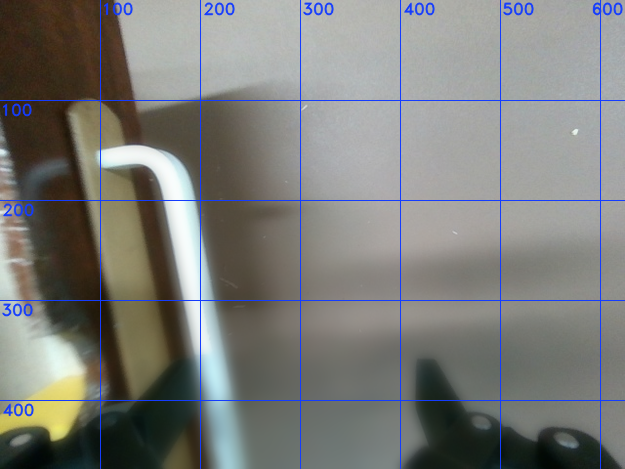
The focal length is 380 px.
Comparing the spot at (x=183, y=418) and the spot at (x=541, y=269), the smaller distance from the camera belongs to the spot at (x=183, y=418).
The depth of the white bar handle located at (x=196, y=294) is 0.147 m.
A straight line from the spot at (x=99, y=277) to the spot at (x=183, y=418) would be 0.061 m long.
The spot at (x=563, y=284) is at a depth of 0.269 m.
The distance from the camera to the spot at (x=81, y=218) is 0.136 m.
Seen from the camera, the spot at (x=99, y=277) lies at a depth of 0.139 m.
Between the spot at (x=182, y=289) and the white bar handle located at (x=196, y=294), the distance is 0.007 m.
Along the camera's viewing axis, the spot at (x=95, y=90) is 0.153 m out.
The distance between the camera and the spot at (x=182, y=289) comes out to 0.149 m.
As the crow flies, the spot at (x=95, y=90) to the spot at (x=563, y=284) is 0.307 m.
